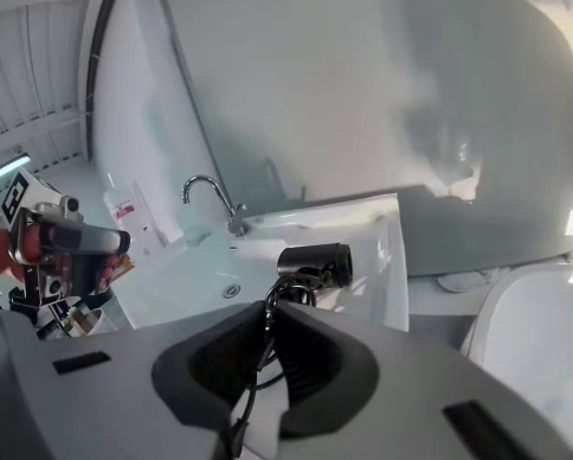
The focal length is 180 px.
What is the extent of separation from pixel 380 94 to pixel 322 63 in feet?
0.629

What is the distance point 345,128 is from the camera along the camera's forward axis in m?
0.473

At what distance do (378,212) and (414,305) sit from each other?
0.385 m

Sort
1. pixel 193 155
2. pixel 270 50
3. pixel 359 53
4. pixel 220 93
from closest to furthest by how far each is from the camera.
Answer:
pixel 359 53
pixel 270 50
pixel 220 93
pixel 193 155

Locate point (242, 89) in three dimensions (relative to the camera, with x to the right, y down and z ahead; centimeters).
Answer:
(-16.1, -52.4, 53.7)

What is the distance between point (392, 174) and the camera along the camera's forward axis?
1.578 feet

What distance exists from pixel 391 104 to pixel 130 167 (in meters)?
1.748

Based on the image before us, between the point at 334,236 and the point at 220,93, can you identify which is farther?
the point at 220,93

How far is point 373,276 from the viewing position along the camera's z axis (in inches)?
10.85

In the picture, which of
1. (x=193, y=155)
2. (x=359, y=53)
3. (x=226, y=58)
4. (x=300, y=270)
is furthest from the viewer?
(x=193, y=155)

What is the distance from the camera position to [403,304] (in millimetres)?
198

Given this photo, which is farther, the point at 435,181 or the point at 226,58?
the point at 226,58

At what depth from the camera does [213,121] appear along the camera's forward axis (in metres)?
0.670

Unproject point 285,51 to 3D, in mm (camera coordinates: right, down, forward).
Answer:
(8, -558, 405)

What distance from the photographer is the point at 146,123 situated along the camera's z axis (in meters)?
0.700

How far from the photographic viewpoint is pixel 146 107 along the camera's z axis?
24.95 inches

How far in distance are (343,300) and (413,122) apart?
1.576ft

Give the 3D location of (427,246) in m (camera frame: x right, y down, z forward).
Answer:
(0.480, 0.064, 0.530)

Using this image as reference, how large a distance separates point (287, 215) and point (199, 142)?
58.2 cm

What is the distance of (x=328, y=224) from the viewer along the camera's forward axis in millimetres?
485

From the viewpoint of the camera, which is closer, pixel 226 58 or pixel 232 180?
pixel 226 58

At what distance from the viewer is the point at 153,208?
1190 mm

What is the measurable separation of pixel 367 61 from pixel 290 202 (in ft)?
1.777
